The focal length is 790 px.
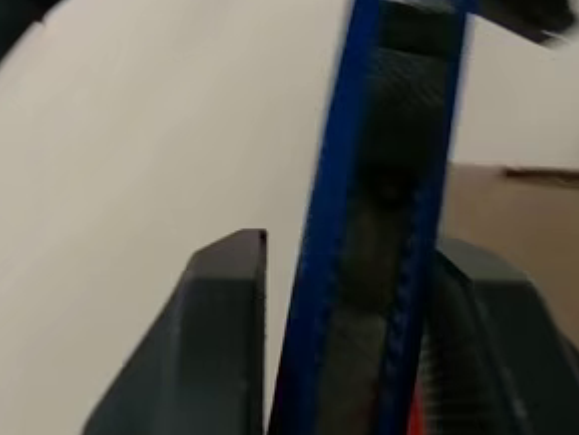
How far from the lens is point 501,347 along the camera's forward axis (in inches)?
2.73

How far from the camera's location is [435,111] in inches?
3.47

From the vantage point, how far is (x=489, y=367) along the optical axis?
2.69 inches

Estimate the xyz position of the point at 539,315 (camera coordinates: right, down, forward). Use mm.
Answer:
(23, 9, 73)

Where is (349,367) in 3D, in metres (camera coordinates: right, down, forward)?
(0.006, 0.015, 0.081)

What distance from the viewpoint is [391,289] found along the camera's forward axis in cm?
8.2

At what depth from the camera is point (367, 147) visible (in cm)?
8.6

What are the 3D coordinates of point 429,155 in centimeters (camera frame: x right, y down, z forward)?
(1.5, -0.7, 8.7)

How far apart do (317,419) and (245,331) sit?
0.050 ft

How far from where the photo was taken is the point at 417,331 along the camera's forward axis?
0.269 ft

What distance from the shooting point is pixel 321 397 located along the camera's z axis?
0.264 feet

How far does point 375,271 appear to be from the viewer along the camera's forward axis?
82mm

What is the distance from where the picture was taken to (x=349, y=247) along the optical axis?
83mm
